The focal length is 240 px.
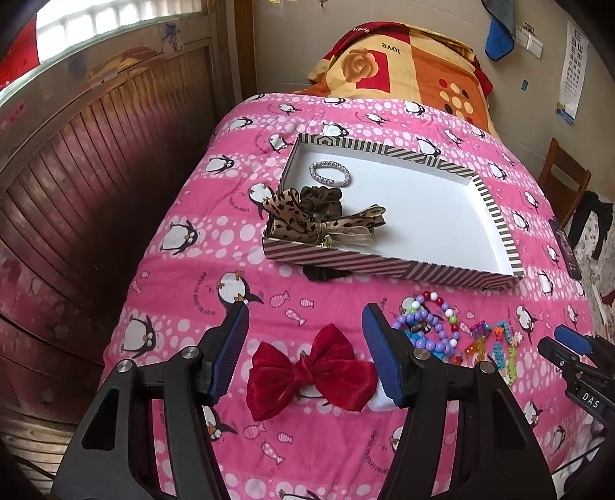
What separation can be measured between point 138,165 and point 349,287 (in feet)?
1.386

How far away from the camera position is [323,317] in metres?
0.223

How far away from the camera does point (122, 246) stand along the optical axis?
33.7cm

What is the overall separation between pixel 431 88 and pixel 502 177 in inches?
11.99

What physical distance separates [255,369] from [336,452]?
10.5cm

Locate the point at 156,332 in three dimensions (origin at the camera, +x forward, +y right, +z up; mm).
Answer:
(199, -152, -83)

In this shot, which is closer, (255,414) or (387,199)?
(255,414)

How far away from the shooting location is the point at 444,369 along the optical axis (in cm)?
6.4

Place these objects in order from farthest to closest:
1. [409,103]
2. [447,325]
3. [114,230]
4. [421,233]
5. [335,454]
[409,103] → [114,230] → [421,233] → [447,325] → [335,454]

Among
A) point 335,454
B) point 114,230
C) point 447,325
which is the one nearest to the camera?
point 335,454

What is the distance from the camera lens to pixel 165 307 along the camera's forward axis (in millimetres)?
218

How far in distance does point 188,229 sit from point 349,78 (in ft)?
1.783

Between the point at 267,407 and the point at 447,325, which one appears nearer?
the point at 267,407

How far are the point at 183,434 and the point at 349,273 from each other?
22.6cm

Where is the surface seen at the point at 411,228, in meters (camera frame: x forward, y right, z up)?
(0.288, 0.140, 0.031)

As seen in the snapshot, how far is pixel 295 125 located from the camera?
0.410 m

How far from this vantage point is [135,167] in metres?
0.335

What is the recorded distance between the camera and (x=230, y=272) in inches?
9.62

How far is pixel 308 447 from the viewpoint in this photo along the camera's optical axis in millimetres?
152

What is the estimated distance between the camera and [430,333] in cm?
21.4

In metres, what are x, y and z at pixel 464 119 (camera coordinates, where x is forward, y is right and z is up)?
(0.459, 0.434, 0.359)

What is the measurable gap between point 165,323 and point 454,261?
34.8 cm
